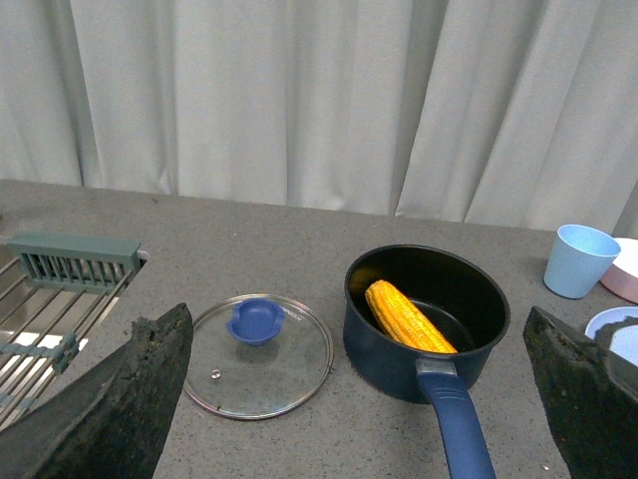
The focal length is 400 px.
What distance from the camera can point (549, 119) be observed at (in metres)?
0.588

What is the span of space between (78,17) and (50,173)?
0.999 feet

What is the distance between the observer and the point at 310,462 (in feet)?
1.121

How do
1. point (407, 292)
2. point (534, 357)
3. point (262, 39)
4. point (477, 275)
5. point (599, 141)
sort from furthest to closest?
point (599, 141), point (262, 39), point (407, 292), point (477, 275), point (534, 357)

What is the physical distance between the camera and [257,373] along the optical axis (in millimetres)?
414

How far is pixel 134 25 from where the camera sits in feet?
1.910

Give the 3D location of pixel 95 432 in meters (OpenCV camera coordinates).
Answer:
(-0.036, 0.030, 0.063)

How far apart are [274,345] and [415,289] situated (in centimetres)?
19.1

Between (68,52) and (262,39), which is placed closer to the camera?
(262,39)

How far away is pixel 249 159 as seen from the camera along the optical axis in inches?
26.75

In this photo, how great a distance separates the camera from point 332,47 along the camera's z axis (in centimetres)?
57.8

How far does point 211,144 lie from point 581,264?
583 mm

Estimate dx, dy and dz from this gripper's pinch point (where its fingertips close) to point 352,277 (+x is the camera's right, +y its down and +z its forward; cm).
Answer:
(2.7, 1.7, 33.8)

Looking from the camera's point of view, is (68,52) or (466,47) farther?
(68,52)

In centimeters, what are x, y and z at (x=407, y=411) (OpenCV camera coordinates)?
(8.7, 16.2, 38.9)

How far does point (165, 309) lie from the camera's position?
49.1 cm

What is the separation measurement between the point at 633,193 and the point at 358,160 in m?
0.469

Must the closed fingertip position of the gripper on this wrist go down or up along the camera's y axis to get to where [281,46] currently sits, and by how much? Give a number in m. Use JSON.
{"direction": "up", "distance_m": 0.309}

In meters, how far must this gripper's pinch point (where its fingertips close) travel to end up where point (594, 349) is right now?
0.051

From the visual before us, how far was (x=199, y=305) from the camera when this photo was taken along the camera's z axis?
1.641ft

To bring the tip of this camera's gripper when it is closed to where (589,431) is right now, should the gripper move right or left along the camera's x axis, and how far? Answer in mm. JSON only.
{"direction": "right", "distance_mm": 43}

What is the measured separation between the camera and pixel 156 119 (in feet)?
2.193

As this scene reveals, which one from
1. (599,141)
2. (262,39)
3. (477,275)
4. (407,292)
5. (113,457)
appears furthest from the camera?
(599,141)

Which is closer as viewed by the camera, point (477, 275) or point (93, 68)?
point (477, 275)

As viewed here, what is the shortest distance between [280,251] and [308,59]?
0.292 metres

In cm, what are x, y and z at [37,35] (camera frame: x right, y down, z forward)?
(-42.8, -32.1, 60.2)

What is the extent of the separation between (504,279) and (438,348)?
0.265 metres
